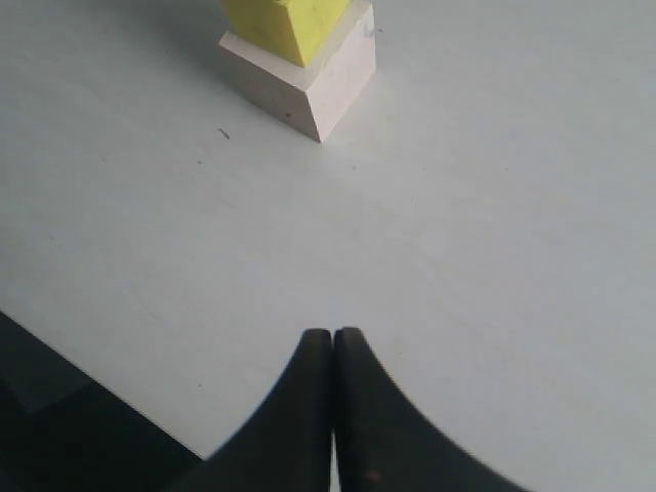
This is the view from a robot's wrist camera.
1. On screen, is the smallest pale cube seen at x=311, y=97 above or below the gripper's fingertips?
above
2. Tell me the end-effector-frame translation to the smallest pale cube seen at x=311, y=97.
0.9 cm left; 3.5 cm up; 25.7 cm forward
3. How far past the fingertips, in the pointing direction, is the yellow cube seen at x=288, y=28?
22.8 cm
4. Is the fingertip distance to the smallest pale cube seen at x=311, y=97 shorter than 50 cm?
yes
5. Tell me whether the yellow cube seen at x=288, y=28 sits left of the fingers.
yes
